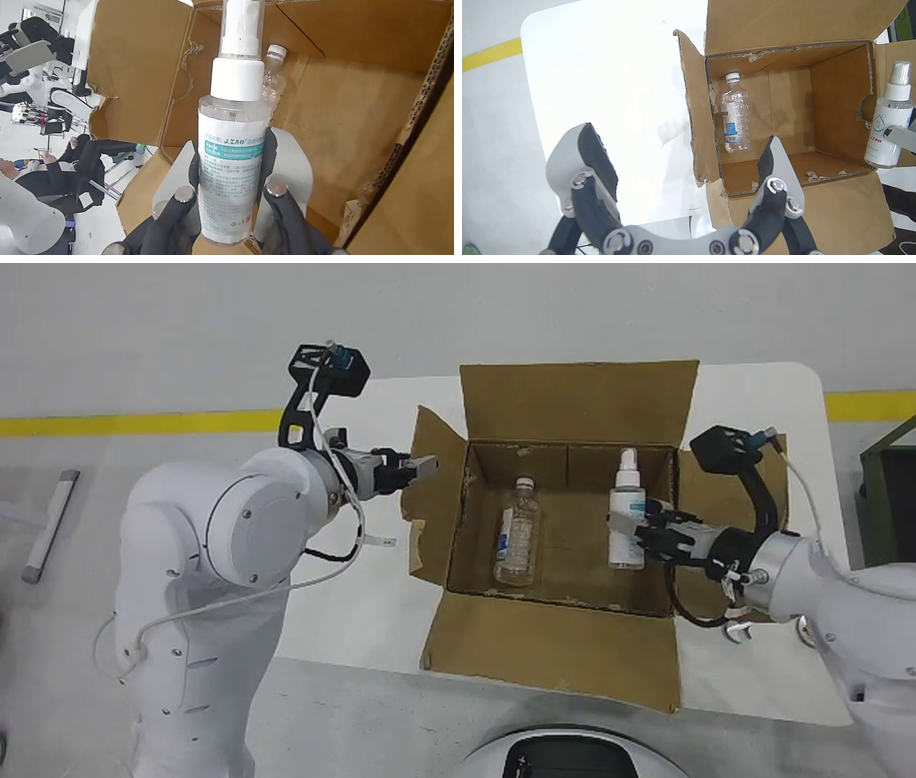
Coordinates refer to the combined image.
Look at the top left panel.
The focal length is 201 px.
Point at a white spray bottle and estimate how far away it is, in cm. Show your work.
Location: (233, 134)
Endpoints: (197, 117), (270, 117)
Span in pixels = 270 - 197 = 73 px
Physical span ≈ 3.9 cm
Distance from the camera = focal length * physical span / span in pixels = 201 * 3.9 / 73 = 10.7 cm
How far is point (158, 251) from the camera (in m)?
0.064
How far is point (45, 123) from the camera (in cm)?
301.7
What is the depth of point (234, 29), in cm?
9.4
